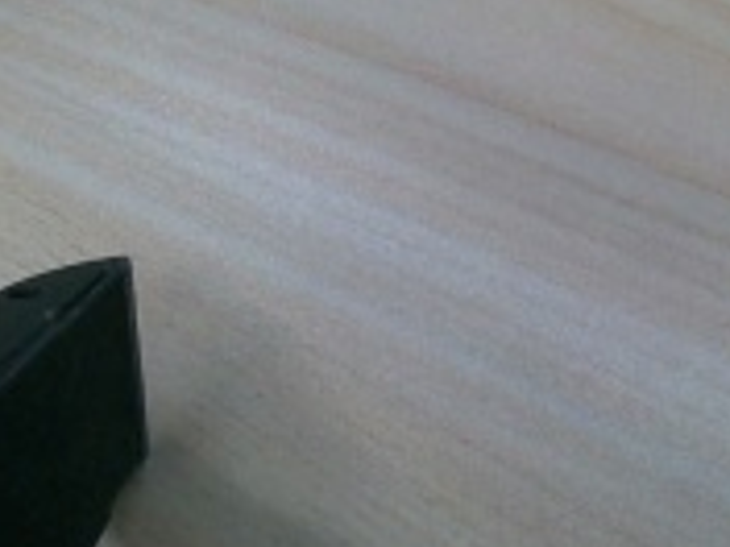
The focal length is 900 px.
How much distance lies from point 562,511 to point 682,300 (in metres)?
0.028

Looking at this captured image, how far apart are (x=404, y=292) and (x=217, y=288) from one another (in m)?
0.022

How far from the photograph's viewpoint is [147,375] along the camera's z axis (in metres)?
0.106

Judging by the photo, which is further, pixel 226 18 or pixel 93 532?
pixel 226 18

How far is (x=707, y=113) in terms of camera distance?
4.43 inches

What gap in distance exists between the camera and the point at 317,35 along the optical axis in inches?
4.89

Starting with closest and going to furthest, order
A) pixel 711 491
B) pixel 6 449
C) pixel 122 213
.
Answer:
pixel 6 449
pixel 711 491
pixel 122 213

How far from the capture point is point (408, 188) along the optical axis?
11.3 cm

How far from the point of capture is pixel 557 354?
0.102m

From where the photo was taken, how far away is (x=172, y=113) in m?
0.121

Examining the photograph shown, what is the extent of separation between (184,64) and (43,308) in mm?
58

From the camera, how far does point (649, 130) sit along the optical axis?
0.113 meters

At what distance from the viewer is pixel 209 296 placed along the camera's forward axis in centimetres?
11.0

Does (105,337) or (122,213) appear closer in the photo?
(105,337)

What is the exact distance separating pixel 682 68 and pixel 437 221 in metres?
0.040

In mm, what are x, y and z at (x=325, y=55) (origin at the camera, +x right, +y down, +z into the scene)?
(-5, -30, 123)

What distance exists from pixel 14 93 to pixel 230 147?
0.031 metres

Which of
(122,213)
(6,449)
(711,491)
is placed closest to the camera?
(6,449)

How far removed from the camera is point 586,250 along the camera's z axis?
0.107m

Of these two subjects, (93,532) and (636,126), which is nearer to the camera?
(93,532)

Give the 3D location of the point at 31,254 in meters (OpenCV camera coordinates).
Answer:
(-0.040, -0.002, 0.115)

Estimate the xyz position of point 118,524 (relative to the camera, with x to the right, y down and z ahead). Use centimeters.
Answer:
(-2.6, 2.6, 10.0)
